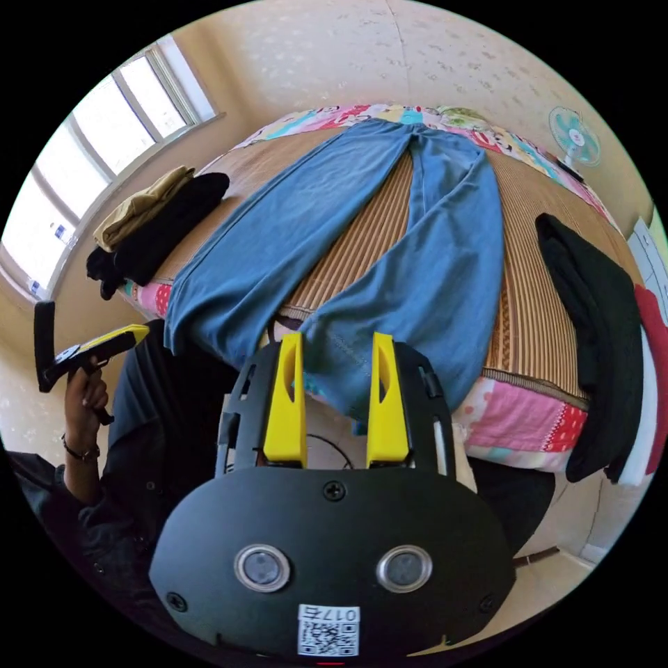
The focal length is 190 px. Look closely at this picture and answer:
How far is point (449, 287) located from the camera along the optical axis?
0.169 meters

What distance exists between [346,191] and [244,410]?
0.332m

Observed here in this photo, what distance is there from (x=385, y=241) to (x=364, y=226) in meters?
0.041

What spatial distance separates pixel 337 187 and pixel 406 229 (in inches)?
6.16

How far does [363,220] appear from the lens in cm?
23.0

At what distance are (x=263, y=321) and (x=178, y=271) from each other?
264 millimetres

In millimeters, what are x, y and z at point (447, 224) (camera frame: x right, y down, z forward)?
(140, -147, 198)

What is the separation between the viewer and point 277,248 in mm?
231

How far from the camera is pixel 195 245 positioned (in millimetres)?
303

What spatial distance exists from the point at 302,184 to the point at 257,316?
0.939ft

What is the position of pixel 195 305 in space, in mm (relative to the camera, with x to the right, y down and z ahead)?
(-179, -44, 208)

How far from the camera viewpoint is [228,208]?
0.332m

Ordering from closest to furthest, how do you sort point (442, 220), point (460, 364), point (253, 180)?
point (460, 364) < point (442, 220) < point (253, 180)

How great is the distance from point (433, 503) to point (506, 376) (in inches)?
6.22

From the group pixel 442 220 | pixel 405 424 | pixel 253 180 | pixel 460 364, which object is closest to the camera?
pixel 405 424

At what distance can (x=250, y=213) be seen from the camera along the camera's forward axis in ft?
0.940

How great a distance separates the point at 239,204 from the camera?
1.070 ft

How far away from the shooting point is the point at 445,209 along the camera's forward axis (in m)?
0.209

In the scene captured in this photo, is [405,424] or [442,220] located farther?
[442,220]

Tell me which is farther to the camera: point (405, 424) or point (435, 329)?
point (435, 329)

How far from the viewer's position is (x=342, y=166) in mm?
306

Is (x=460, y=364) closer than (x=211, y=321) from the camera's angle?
Yes

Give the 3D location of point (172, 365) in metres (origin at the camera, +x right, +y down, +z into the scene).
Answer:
(-0.307, 0.047, 0.290)
